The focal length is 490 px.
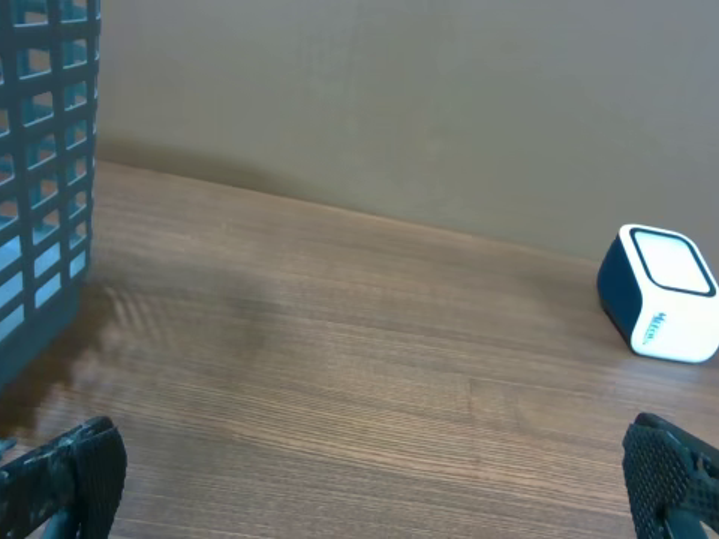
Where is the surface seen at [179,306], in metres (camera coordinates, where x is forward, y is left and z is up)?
(0.397, 0.145, -0.030)

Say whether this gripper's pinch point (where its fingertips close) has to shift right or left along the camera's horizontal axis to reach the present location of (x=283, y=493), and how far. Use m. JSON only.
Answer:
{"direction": "left", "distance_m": 0.044}

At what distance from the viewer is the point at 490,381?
1.252 ft

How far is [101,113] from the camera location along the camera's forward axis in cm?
61.4

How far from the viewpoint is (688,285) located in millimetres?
444

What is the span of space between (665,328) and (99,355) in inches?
18.54

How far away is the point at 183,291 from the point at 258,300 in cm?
6.3

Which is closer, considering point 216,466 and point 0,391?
point 216,466

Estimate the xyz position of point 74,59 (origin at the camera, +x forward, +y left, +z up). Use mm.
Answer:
(288, 166, 123)

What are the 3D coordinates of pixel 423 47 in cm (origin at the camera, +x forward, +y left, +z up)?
(53.5, -7.1, 24.6)

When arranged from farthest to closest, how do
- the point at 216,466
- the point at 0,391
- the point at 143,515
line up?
1. the point at 0,391
2. the point at 216,466
3. the point at 143,515

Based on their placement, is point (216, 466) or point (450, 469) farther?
point (450, 469)

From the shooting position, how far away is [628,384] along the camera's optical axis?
408mm

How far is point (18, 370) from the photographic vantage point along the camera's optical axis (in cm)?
31.0

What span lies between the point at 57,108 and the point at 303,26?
343 millimetres

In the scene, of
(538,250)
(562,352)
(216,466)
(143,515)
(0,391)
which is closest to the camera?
(143,515)

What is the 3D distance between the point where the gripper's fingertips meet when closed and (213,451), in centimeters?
22.1

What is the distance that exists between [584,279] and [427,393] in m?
0.318

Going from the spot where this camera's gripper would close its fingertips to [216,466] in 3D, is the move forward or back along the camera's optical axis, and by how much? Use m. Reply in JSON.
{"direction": "forward", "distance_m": 0.181}

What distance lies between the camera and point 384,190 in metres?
0.623

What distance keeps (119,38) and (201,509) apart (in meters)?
0.538

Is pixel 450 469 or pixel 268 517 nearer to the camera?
pixel 268 517

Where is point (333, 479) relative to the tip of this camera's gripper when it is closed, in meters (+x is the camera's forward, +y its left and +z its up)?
(0.186, 0.018, -0.088)

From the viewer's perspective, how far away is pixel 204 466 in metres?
0.275

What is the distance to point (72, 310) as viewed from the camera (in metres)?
0.359

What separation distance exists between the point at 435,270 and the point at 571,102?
9.87 inches

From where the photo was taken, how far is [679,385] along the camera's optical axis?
1.374 feet
